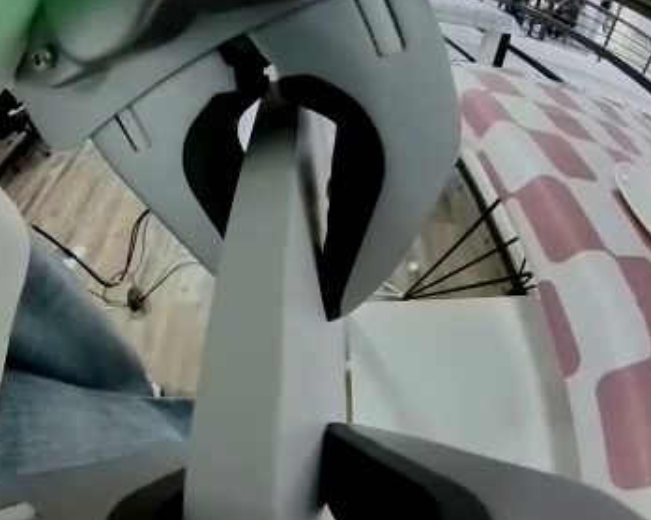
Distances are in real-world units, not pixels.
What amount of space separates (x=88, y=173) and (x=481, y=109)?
2083 mm

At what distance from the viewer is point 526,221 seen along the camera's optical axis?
0.24m

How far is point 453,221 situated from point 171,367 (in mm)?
1229

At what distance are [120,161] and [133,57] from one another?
0.03 meters

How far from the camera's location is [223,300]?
67 mm

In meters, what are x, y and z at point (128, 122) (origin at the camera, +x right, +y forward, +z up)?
(-0.052, 0.062, 0.038)

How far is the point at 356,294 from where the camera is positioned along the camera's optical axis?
0.10 metres

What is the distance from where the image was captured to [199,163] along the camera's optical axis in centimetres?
7.6

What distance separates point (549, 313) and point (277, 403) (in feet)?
0.82

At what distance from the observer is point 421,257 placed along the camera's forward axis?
105.2 cm

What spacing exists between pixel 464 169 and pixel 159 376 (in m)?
1.56

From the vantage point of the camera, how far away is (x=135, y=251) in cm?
109.1

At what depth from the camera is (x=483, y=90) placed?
1.098 ft

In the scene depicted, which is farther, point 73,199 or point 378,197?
point 73,199

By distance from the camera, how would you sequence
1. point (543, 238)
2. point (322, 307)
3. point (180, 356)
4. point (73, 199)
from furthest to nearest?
1. point (73, 199)
2. point (180, 356)
3. point (543, 238)
4. point (322, 307)

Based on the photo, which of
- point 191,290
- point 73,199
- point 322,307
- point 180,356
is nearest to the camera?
point 322,307

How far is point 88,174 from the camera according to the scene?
4.709 feet

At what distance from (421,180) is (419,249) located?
1056 millimetres

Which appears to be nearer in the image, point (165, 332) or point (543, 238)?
point (543, 238)

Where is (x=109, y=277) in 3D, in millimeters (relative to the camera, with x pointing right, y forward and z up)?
(-922, 1014, -62)

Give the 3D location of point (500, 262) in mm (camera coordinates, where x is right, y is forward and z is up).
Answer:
(688, 1032, -2)

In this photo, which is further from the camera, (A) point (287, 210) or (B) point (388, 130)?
(A) point (287, 210)

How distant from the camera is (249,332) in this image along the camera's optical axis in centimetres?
6.2
